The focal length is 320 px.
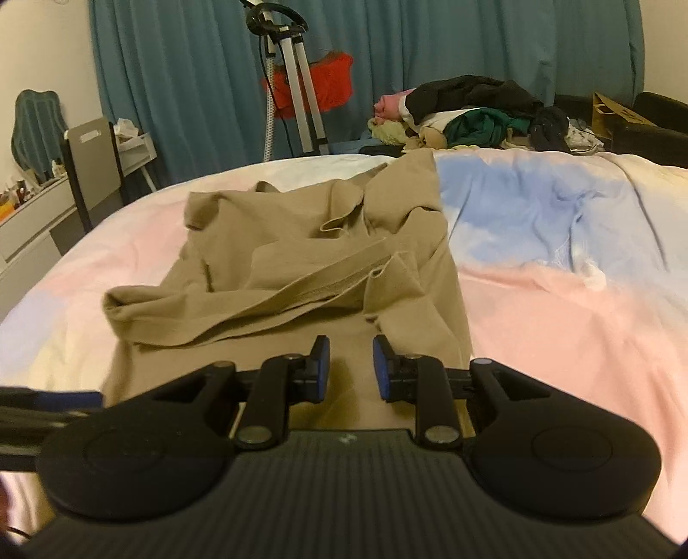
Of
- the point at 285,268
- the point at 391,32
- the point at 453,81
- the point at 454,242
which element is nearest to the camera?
the point at 285,268

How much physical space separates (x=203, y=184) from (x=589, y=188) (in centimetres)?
60.6

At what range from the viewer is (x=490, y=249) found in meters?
0.255

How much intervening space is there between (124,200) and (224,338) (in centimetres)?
162.9

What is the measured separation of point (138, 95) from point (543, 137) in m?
2.044

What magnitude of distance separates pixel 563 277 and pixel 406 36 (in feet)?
4.407

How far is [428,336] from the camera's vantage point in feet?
0.485

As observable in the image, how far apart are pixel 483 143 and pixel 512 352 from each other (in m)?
0.925

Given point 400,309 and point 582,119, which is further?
point 582,119

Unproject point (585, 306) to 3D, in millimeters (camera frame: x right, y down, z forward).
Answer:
(172, 27, 186)

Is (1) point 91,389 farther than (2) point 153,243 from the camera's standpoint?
No

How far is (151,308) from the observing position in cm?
18.7

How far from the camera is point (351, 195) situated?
0.982 feet

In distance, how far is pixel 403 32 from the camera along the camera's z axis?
1.082 m

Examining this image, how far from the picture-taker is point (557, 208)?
286mm

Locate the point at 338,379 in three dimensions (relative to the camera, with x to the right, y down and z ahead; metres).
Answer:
(-0.006, 0.055, 0.153)

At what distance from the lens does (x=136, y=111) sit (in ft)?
4.700

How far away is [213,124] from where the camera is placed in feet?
4.697

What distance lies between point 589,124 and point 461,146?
2.551ft

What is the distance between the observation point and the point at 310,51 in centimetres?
113.2

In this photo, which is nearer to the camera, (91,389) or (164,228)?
(91,389)

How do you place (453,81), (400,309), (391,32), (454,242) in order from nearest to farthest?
(400,309)
(454,242)
(453,81)
(391,32)

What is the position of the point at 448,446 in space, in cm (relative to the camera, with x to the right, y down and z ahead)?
(1.9, 3.5, 5.3)
